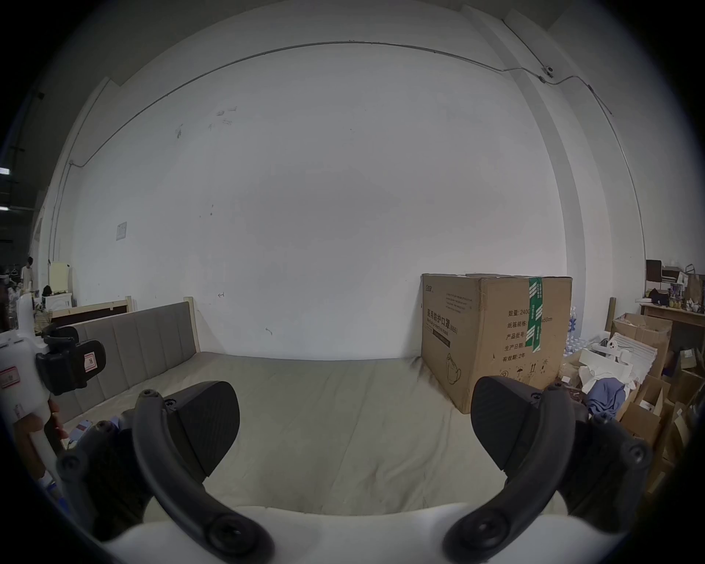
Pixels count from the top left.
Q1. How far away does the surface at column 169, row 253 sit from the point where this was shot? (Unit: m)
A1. 1.154m

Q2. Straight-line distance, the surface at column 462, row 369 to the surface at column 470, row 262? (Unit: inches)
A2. 29.8in

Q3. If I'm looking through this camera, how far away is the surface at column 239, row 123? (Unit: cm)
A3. 111.1cm

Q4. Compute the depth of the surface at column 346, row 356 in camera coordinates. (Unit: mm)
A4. 1194mm

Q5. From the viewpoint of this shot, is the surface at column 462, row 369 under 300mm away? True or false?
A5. false

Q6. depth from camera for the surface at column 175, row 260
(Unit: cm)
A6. 115.8cm

